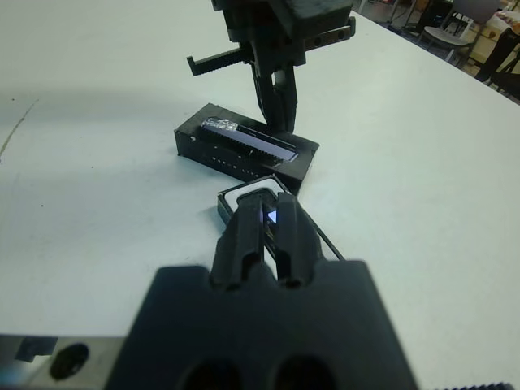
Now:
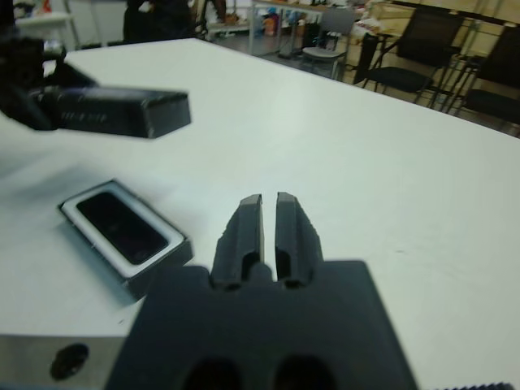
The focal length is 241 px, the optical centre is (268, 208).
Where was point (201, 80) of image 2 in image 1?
[339, 52]
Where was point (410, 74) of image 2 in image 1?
out of view
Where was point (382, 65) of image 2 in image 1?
[513, 71]
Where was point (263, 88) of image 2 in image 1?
[410, 77]
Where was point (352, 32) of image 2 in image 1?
[488, 22]
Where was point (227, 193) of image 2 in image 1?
[383, 220]
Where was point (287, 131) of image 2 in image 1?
[445, 147]
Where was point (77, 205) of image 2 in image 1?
[239, 200]
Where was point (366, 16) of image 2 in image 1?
[510, 8]
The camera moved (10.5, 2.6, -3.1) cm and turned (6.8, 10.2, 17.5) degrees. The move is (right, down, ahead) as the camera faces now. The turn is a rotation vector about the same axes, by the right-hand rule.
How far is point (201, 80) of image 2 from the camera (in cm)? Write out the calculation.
Same point in image 1: (339, 52)
Lens distortion: small
Without the rotation = (339, 52) rotated by (-6.8, -10.2, -17.5) degrees = (250, 85)
Parallax in x = 250 − 201 = 49 px
Pixels from centre = 250 − 268 = -18 px
Depth = (focal length × move right − pixels from centre × move ahead) ÷ parallax = (241 × 10.5 − (-18) × (-3.1)) ÷ 49 = (2530.5 − 55.8) ÷ 49 = 2474.7 ÷ 49 = 50.5 cm
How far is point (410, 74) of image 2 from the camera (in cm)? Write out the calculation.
Same point in image 1: out of view, so can't triangulate
Depth ≈ 195.3 cm
